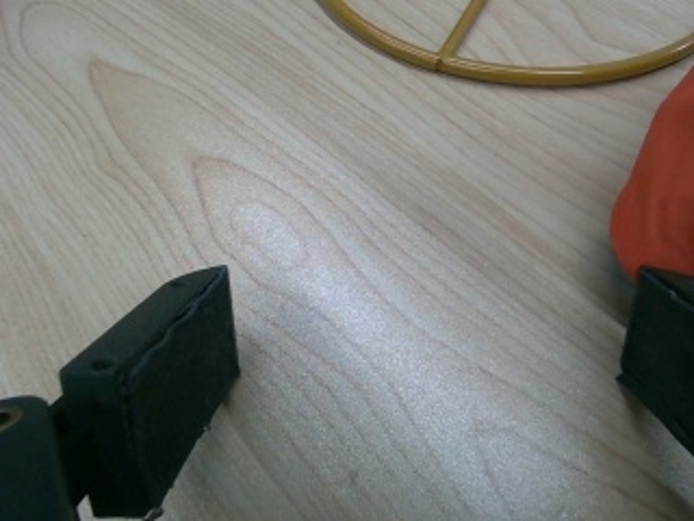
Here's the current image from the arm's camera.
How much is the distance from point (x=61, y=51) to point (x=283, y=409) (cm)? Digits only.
13.8
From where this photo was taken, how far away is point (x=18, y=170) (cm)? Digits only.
13.5
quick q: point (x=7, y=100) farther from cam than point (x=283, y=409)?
Yes
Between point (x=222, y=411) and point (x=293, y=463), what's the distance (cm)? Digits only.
1.9
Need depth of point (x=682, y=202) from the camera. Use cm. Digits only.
8.4
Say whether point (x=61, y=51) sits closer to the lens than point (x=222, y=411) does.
No
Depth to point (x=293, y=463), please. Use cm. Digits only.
9.3
